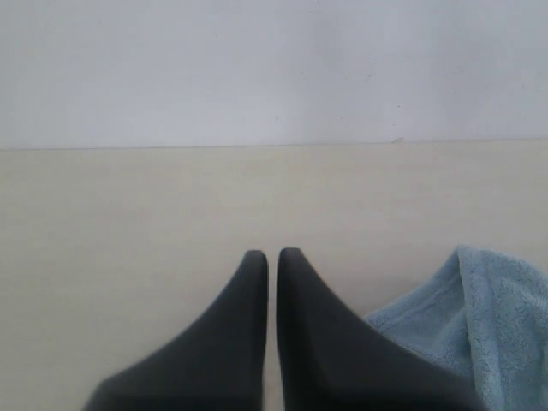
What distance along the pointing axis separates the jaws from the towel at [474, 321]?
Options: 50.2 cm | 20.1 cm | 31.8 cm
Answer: 20.1 cm
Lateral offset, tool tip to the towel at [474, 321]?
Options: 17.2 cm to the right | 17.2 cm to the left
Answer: 17.2 cm to the right
